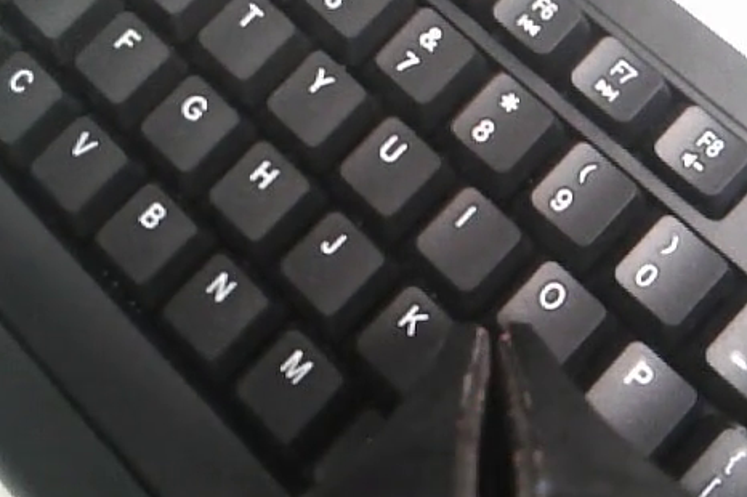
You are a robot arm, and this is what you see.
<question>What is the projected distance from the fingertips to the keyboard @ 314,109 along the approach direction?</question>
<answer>4 cm</answer>
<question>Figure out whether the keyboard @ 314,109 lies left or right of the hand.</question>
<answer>left</answer>
